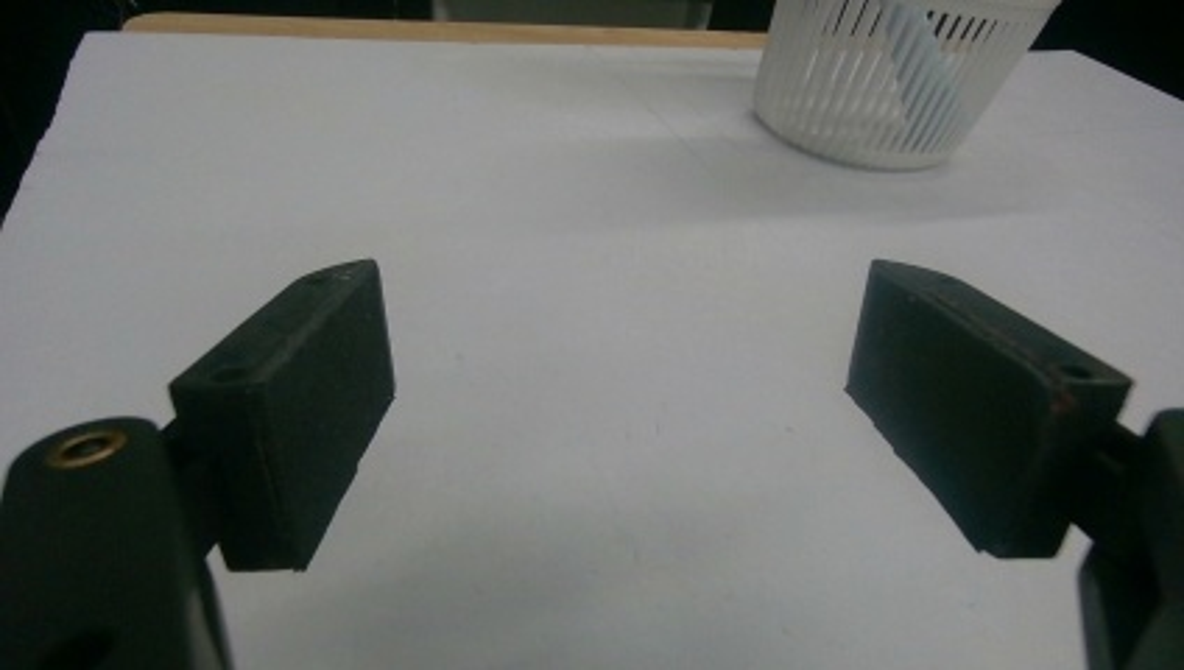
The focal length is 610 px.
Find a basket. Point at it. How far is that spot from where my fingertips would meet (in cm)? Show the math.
Where the fingertips would meet: at (619, 309), depth ≈ 10.8 cm
Basket: at (892, 85), depth ≈ 29.8 cm
Forward = object depth - fingertip depth = 29.8 - 10.8 = 19.0 cm
Right of the fingertips ≈ 14.3 cm
Down from the fingertips ≈ -12.0 cm
Total distance = √(forward² + right² + down²) = √(19.0² + 14.3² + (-12.0)²) = 26.6 cm
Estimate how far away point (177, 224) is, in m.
0.209
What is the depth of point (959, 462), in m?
0.082
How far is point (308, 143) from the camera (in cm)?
26.4
